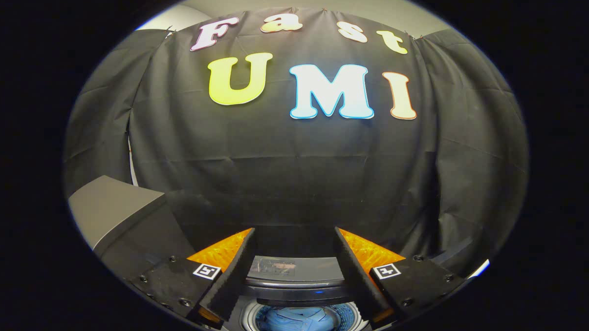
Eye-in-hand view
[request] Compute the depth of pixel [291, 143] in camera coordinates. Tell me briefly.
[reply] 21.5 inches, roughly.
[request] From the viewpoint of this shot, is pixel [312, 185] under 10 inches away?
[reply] no
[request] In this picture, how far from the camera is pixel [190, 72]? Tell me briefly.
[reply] 18.2 inches or so.
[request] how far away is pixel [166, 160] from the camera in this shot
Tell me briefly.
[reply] About 20.6 inches from the camera.
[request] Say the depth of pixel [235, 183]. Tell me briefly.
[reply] The camera is 22.6 inches from pixel [235, 183].
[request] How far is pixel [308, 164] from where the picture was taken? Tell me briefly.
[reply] Roughly 21.8 inches from the viewpoint.
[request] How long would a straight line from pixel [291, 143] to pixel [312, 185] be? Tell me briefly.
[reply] Just about 7.5 inches.
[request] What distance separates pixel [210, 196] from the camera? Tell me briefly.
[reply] I'd estimate 22.4 inches.
